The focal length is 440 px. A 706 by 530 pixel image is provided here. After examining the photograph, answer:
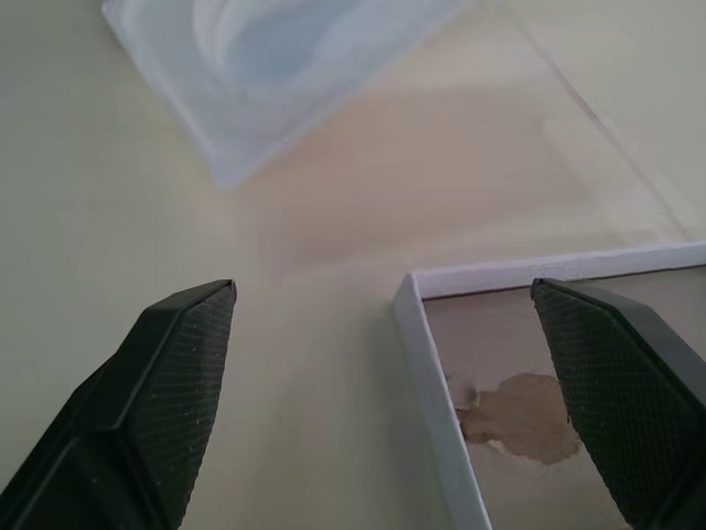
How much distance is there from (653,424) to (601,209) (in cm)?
19.9

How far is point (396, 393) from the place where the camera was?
14.8 centimetres

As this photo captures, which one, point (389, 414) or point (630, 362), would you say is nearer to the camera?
point (630, 362)

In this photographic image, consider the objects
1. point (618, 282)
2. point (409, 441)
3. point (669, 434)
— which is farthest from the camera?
point (618, 282)

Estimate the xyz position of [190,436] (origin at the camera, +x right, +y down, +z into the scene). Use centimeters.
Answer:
(-2.6, 2.9, 7.2)

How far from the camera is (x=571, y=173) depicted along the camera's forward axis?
0.792 feet

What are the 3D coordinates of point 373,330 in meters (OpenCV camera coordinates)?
(0.010, 0.024, 0.160)

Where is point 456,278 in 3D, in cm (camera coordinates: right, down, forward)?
(4.2, 0.5, 16.9)

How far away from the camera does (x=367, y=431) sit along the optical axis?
0.452ft

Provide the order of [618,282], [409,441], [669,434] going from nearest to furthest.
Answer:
[669,434]
[409,441]
[618,282]

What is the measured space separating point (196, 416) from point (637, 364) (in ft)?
0.235

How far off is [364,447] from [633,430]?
0.084 m

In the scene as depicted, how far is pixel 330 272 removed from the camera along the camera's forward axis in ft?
0.556

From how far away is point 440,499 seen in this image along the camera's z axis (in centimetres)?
13.1

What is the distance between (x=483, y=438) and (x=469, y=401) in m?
0.013

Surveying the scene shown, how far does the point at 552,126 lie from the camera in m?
0.261

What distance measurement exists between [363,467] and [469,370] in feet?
0.172

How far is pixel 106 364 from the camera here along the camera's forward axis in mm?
63

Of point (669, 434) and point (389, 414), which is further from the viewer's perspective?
point (389, 414)

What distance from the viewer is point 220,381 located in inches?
3.52

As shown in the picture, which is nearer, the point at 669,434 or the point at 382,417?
the point at 669,434

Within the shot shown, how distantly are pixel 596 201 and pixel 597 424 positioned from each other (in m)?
0.192

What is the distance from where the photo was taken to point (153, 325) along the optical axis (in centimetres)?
6.9
